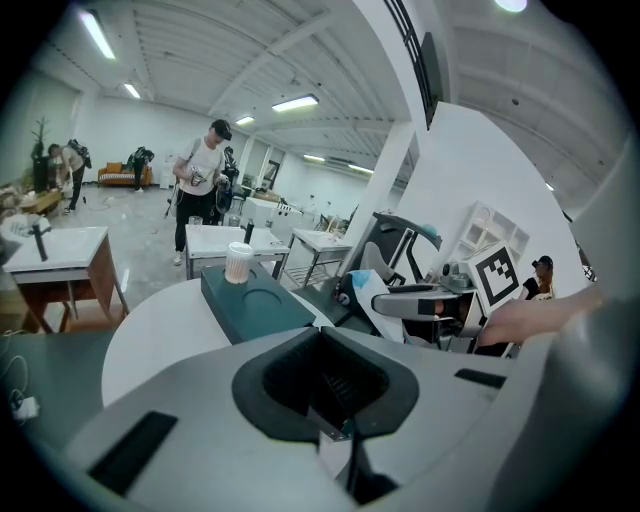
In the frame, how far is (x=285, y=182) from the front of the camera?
6144 millimetres

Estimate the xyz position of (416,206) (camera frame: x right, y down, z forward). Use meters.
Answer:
(1.771, -0.866, 2.436)

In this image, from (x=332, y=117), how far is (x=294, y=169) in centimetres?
345.0

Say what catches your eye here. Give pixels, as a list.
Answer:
- person [205,181]

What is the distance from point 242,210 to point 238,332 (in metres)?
4.518

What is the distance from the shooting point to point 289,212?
437.5 centimetres

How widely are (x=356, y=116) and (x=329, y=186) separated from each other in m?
3.445

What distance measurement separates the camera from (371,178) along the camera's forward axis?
197.3 cm

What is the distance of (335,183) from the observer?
225.55 inches

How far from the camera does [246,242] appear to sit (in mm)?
967

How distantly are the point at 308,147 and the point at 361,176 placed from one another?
2430 millimetres

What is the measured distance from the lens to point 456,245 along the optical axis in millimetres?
2036

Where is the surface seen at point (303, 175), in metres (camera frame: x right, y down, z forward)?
(-0.689, -3.378, 6.090)

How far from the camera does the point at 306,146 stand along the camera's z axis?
17.554ft

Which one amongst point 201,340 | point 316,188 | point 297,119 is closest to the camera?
point 201,340

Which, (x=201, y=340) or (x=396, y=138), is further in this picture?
(x=396, y=138)

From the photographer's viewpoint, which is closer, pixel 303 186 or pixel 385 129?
pixel 385 129

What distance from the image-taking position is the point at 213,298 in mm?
268
